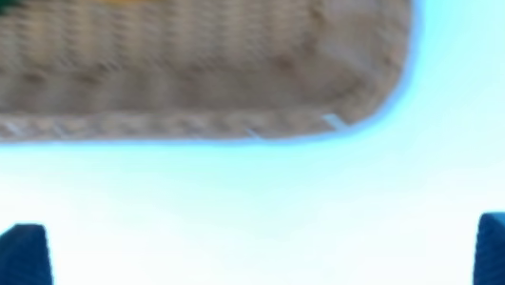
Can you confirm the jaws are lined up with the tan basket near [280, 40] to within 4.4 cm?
Yes

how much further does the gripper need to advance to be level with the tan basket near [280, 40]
Roughly 19.3 cm

